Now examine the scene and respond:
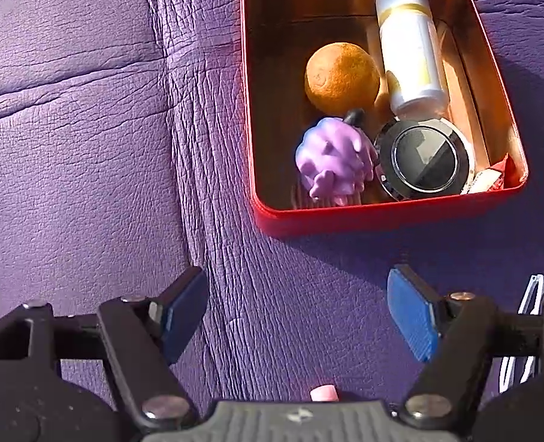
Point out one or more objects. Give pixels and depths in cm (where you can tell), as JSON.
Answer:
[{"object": "purple spiky toy", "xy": [334, 159], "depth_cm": 26.5}, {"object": "round black compact", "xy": [423, 162], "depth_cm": 30.1}, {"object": "red tin box", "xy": [384, 209], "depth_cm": 26.7}, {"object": "small red-white packet", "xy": [486, 179], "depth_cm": 28.9}, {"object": "pink tube", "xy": [324, 394]}, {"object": "white bottle", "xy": [410, 50], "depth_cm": 30.3}]

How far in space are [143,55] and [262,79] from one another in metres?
0.11

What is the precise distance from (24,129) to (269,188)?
224 mm

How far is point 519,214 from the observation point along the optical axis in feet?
1.07

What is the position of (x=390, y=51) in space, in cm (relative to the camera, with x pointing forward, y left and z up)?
(31.4, -8.8, 12.6)

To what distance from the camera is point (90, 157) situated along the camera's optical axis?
341mm

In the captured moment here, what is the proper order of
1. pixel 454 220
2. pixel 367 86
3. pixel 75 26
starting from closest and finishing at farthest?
pixel 367 86, pixel 454 220, pixel 75 26

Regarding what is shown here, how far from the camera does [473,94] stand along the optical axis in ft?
1.09

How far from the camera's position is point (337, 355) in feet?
0.99

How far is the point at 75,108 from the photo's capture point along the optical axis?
0.35m

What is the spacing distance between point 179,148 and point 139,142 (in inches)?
1.33

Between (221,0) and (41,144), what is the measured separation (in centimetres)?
20.6

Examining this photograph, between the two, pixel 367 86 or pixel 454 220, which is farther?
pixel 454 220

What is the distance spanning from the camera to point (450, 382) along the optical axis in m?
0.07

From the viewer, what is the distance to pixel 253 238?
32.5cm

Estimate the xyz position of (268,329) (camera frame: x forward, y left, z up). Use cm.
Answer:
(30.8, 0.3, -7.6)

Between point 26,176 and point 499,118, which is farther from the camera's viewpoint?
point 26,176

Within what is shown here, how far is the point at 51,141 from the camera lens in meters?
0.35
